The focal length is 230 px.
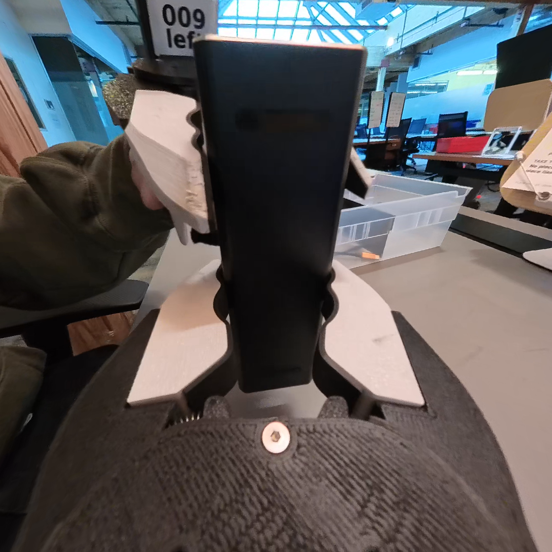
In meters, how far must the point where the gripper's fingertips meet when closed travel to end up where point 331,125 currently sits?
0.084

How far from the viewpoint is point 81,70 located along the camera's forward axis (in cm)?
399.3

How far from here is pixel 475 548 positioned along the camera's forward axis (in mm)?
37

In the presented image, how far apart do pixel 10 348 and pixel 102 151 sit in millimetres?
209

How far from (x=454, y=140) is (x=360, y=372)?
8.318 ft

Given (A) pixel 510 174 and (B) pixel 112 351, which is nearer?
(B) pixel 112 351

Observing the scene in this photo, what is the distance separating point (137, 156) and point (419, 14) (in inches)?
315.20

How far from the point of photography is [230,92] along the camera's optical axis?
0.211 feet

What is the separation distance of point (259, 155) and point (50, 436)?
296 mm

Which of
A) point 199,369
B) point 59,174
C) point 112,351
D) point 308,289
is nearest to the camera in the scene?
point 199,369

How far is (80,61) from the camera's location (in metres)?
4.007

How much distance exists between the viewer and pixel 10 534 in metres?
0.153

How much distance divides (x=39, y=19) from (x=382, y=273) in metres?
6.104

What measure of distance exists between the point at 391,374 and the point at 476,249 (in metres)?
0.467

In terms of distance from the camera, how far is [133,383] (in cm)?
6.4

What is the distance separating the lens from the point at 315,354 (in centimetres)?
7.9

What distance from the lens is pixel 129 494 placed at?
0.042 m

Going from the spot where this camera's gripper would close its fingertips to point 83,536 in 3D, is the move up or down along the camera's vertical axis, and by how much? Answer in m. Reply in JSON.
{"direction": "down", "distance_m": 0.050}

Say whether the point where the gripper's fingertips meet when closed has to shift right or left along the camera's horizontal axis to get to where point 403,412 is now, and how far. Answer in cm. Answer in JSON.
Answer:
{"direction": "right", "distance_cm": 3.2}

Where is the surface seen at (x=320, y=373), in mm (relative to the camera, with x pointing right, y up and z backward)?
(14, -32, -76)

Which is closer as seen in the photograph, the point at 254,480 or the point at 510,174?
the point at 254,480

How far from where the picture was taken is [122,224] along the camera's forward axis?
0.638 feet

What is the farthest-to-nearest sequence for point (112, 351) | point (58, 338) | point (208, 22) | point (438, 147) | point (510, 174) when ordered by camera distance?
point (438, 147)
point (58, 338)
point (510, 174)
point (112, 351)
point (208, 22)

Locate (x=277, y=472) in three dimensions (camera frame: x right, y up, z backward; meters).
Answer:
(0.000, -0.038, -0.045)

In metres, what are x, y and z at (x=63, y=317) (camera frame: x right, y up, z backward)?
(-0.305, -0.059, -0.333)

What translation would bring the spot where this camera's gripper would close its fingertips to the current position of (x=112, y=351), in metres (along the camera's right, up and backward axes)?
(-0.211, -0.105, -0.155)

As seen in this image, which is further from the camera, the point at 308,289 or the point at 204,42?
the point at 308,289
